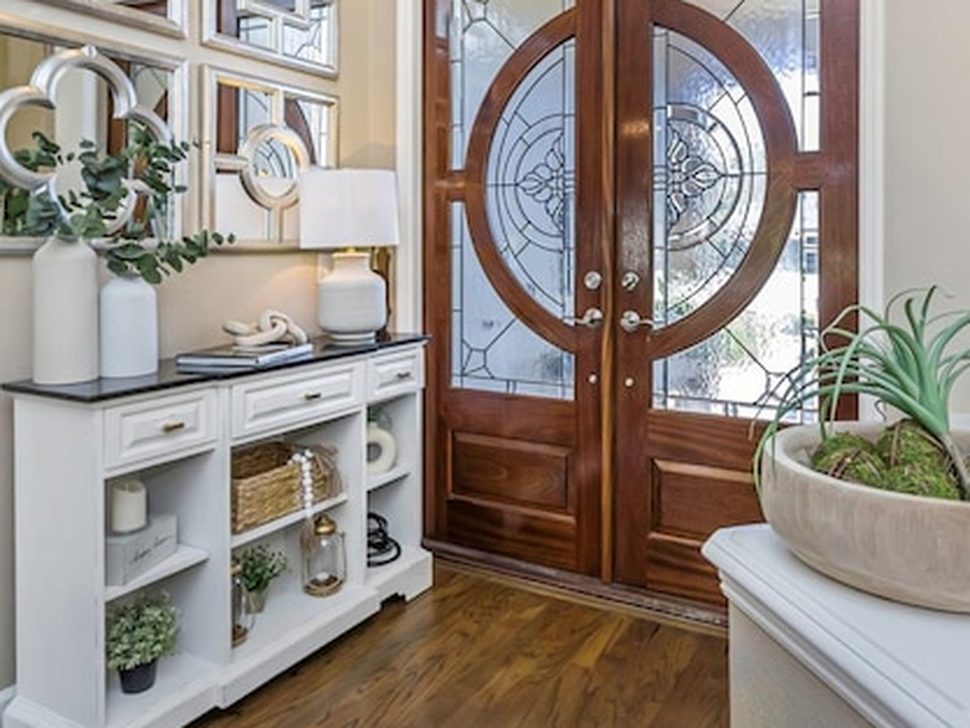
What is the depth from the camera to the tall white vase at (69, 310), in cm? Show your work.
Opposite edges: (65, 238), (65, 385)
Actual size across the view ~ 35.8 cm
Size in the image = 385 - 238 = 147 px
Focal length ~ 720 px
Distance = focal length * actual size / size in the image = 720 * 35.8 / 147 = 175.3 cm
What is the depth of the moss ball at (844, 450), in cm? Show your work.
Opposite edges: (814, 469), (869, 441)
Actual size across the view ~ 7.0 cm
Size in the image = sqrt((869 - 814)**2 + (469 - 441)**2) = 62 px
Distance = focal length * actual size / size in the image = 720 * 7.0 / 62 = 81.3 cm
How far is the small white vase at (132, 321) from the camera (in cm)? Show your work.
Opposite edges: (129, 277), (128, 378)
Actual size across the view ~ 26.1 cm
Size in the image = sqrt((129 - 128)**2 + (378 - 277)**2) = 101 px
Distance = focal length * actual size / size in the image = 720 * 26.1 / 101 = 186.1 cm
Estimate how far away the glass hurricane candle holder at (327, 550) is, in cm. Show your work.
Opposite edges: (328, 514), (324, 596)
Actual size across the view ~ 27.1 cm
Size in the image = sqrt((328 - 324)**2 + (596 - 514)**2) = 82 px
Distance = focal length * actual size / size in the image = 720 * 27.1 / 82 = 238.0 cm
